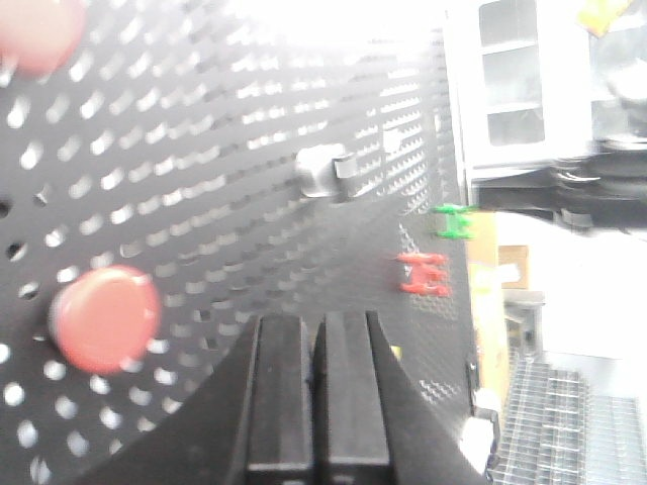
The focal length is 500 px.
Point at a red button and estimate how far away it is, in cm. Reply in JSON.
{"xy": [106, 318], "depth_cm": 18.2}
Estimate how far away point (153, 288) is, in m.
0.226
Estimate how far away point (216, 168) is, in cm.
26.4
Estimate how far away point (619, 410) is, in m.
1.761
